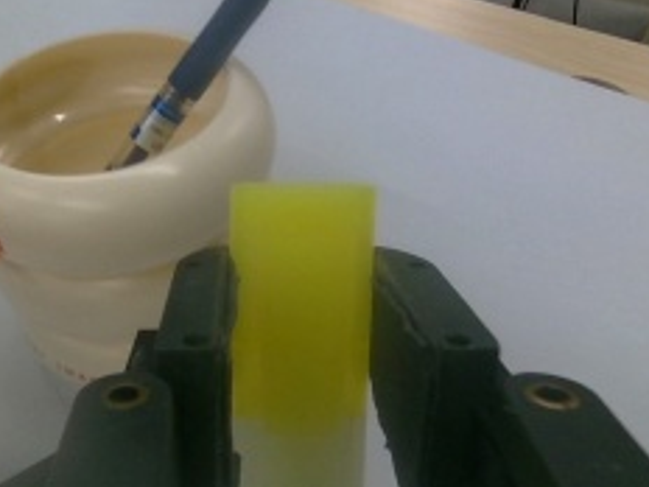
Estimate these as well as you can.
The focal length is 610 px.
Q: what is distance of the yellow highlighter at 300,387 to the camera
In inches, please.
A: 3.7 inches
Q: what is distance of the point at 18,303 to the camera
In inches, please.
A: 7.0 inches
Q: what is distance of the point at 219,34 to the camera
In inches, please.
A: 7.2 inches
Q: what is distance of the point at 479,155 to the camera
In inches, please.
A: 12.5 inches
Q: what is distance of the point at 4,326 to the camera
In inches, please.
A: 9.2 inches
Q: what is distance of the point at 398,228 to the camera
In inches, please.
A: 11.0 inches
